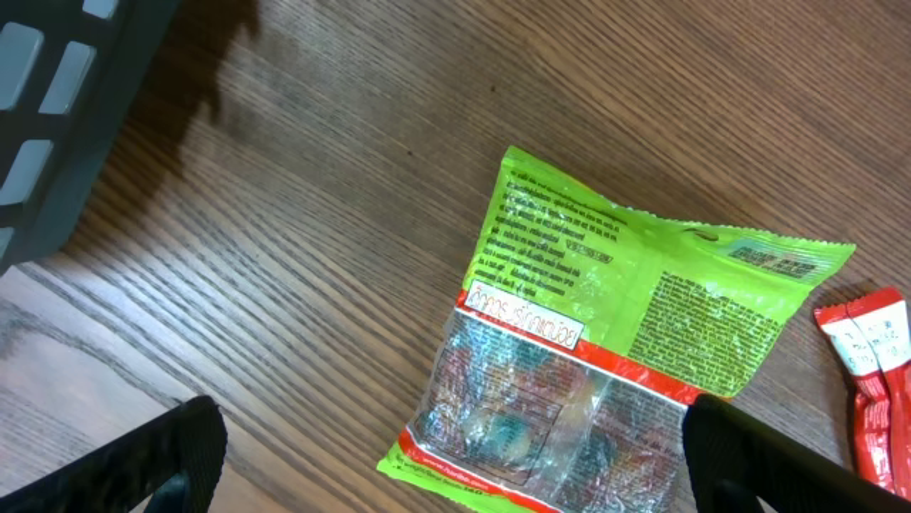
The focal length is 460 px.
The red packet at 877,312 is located 21.6 centimetres from the end effector's fingertips.
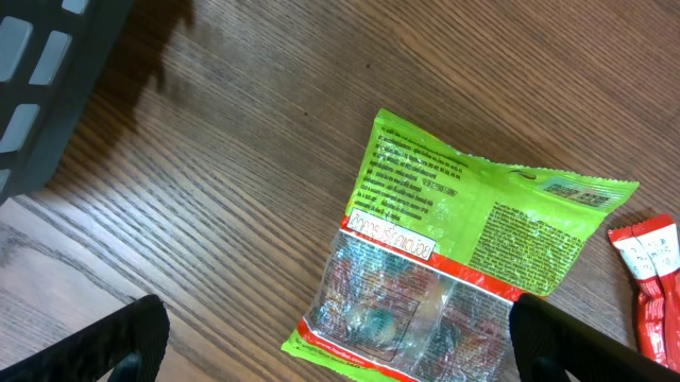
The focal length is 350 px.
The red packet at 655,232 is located 21.6 centimetres from the end effector's fingertips.
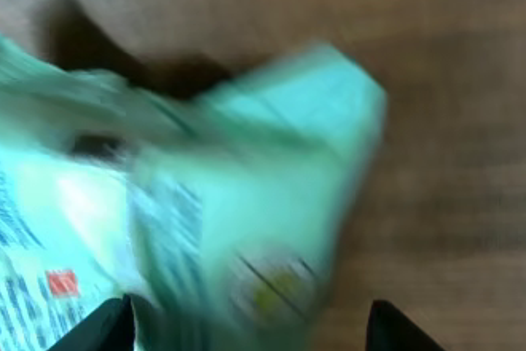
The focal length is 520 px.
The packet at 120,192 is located 3.4 centimetres from the end effector's fingertips.
